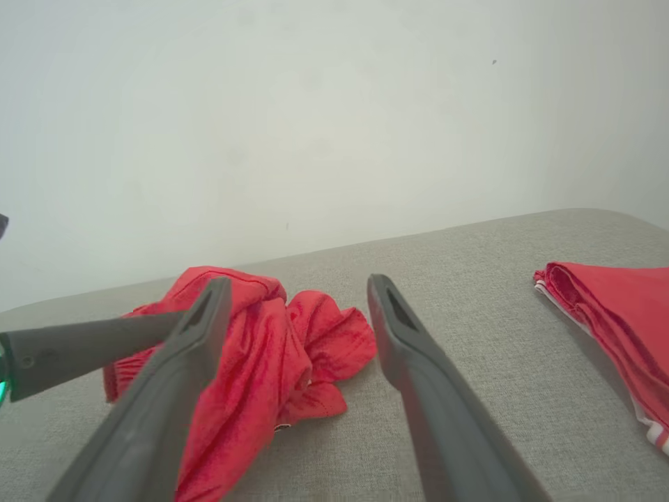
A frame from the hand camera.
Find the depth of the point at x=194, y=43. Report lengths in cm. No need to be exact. The depth of the point at x=194, y=43 is 54 cm.
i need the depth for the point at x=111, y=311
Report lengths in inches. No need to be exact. The estimated depth of the point at x=111, y=311 from the camera is 16 in.
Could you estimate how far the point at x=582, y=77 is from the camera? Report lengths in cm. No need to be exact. Along the camera's viewing axis, the point at x=582, y=77 is 56 cm out.
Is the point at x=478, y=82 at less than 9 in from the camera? No.
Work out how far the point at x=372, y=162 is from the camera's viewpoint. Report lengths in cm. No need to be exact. The point at x=372, y=162 appears at a camera distance of 61 cm.
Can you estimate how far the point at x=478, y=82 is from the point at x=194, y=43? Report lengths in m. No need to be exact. The Euclidean distance from the point at x=194, y=43 to the point at x=478, y=82 measures 0.45 m.
